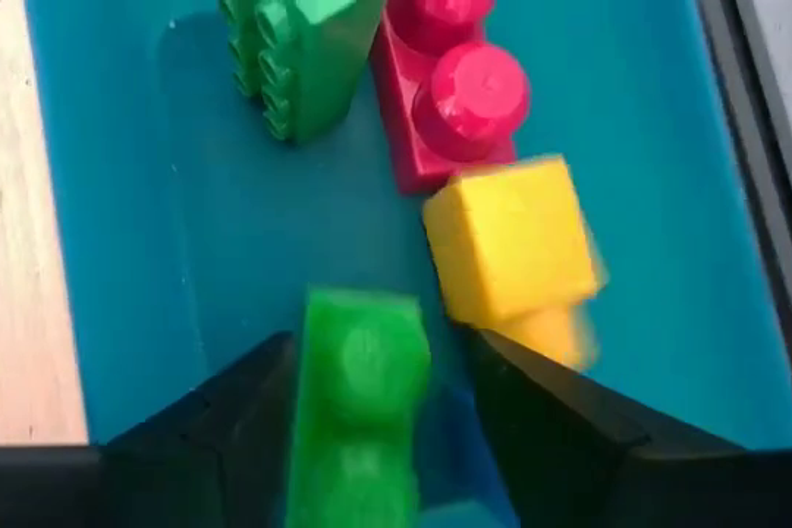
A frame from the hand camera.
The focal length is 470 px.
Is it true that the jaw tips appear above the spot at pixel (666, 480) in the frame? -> yes
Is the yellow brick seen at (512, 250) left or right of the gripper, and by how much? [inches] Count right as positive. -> 1.3
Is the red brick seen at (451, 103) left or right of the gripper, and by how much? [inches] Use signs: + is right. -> 0.7
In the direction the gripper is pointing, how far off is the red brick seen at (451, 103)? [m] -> 0.031
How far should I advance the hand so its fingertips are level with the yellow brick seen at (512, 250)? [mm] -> 18
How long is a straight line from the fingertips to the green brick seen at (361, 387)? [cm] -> 1.1
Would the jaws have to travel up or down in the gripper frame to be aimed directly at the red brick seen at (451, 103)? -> up
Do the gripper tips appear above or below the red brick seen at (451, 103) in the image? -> below
